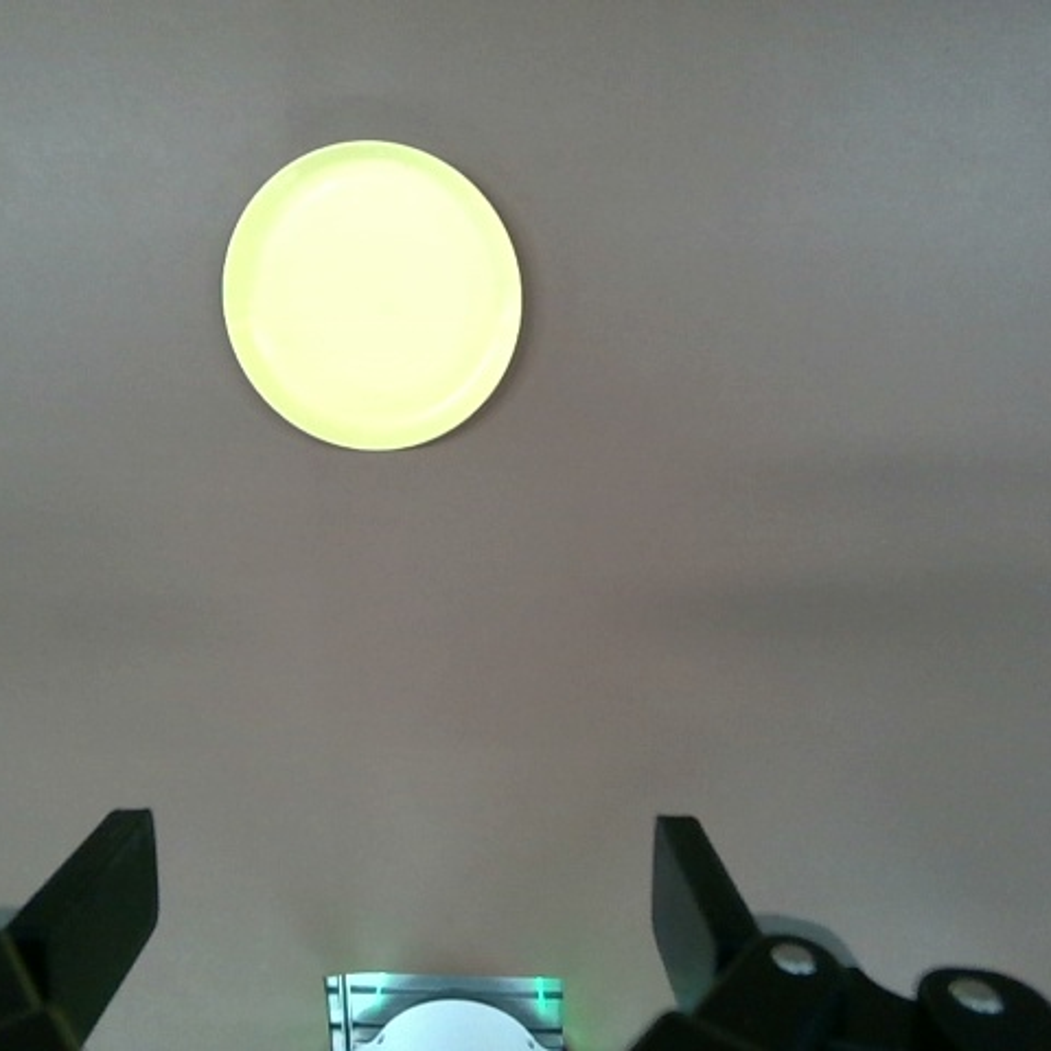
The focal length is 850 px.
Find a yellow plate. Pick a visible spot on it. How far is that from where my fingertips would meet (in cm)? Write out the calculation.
Where the fingertips would meet: at (413, 837), depth ≈ 16.4 cm
Yellow plate: at (373, 283), depth ≈ 53.4 cm
Forward = object depth - fingertip depth = 53.4 - 16.4 = 37.0 cm
Right of the fingertips ≈ -5.0 cm
Down from the fingertips ≈ -21.4 cm
Straight-line distance = sqrt(forward^2 + right^2 + down^2) = sqrt(37.0^2 + (-5.0)^2 + (-21.4)^2) = 43.0 cm
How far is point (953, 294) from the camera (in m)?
0.524
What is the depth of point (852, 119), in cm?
49.9
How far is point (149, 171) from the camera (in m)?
0.523
